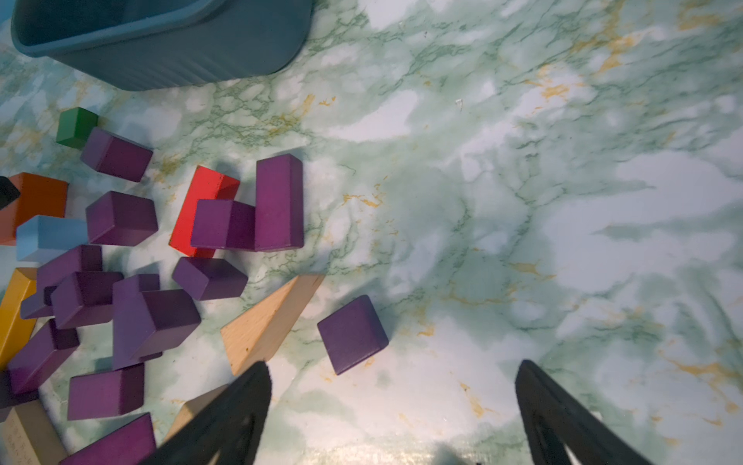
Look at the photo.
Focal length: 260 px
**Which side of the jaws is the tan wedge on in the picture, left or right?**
Left.

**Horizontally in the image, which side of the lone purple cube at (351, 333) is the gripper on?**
Right.

